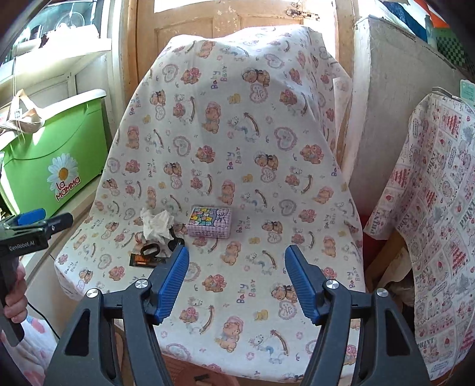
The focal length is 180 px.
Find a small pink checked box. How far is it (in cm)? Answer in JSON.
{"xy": [210, 222], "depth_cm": 30.0}
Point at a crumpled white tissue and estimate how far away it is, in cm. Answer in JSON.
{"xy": [156, 223], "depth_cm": 30.3}
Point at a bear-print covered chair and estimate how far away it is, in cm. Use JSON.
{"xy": [252, 166], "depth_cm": 29.2}
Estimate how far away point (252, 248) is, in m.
0.288
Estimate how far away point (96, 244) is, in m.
0.281
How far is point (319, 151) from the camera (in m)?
0.236
